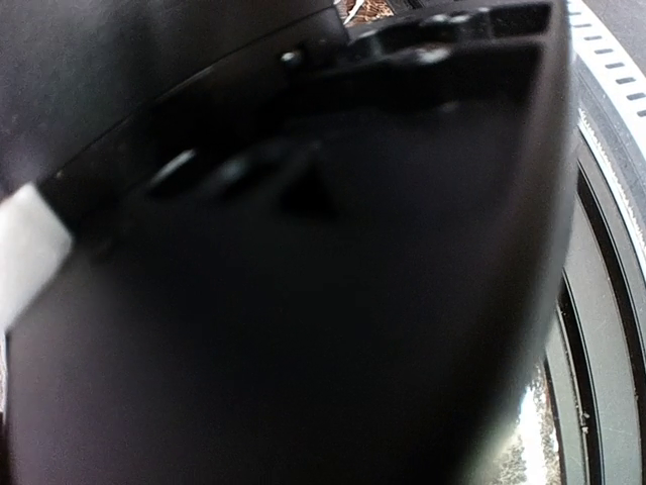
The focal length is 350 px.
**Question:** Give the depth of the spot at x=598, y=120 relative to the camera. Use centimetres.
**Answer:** Approx. 11.9 centimetres.

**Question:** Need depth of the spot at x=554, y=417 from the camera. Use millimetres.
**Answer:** Approx. 101 millimetres.

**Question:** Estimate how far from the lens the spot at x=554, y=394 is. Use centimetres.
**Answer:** Approx. 10.3 centimetres.

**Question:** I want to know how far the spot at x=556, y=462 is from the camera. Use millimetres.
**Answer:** Approx. 95 millimetres.

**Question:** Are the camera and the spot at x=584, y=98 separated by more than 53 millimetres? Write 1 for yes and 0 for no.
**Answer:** 1

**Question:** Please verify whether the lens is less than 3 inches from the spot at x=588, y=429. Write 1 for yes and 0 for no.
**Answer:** 0

